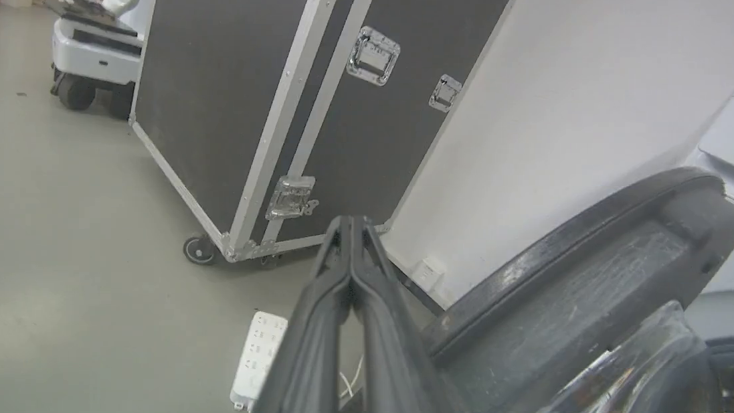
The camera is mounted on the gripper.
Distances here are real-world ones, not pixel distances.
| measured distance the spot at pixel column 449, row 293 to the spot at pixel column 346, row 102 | 80.3 cm |
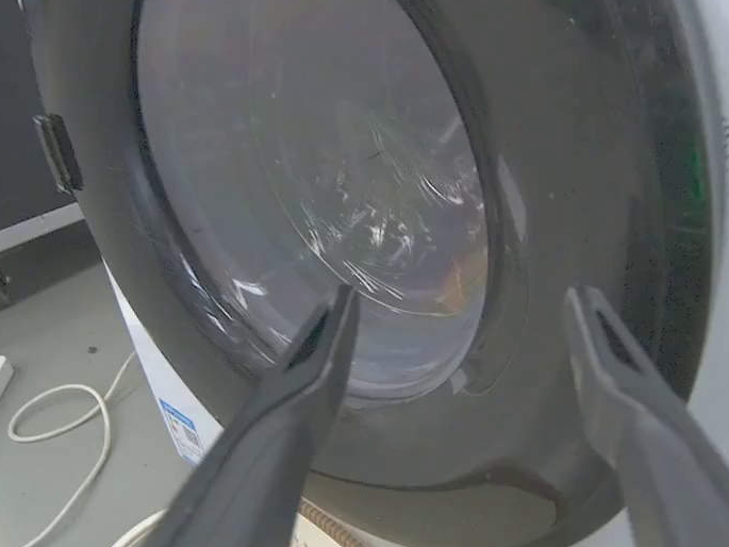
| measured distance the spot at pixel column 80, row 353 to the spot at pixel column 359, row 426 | 84.6 cm |
